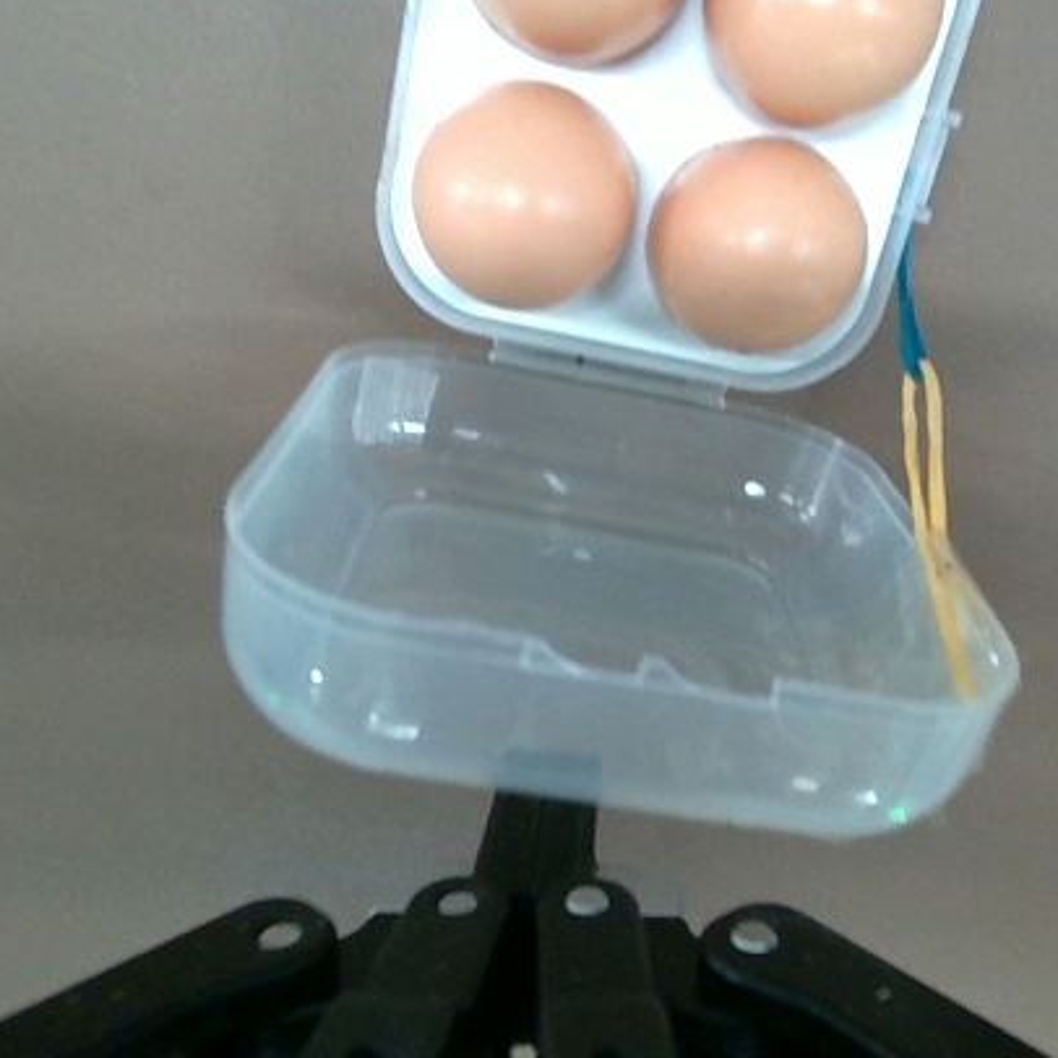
The orange-brown egg — how wide is it in reality? Roughly is fine. Answer: 0.04 metres
